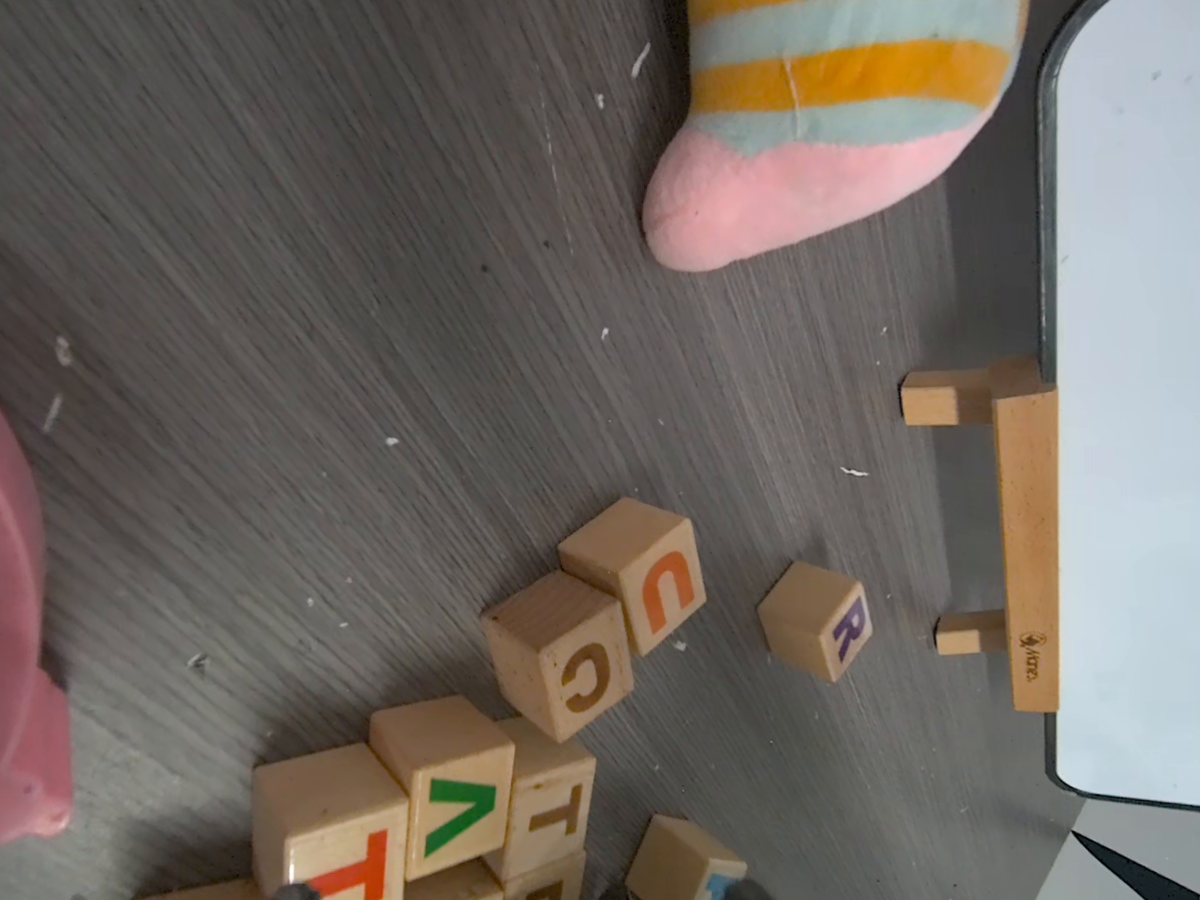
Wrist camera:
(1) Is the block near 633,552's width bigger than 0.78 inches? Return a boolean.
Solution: True
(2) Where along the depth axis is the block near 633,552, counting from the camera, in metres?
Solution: Approx. 0.186 metres.
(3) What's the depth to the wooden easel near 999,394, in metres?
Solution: Approx. 0.257 metres.
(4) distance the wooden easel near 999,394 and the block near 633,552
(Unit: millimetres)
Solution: Approx. 179 millimetres.
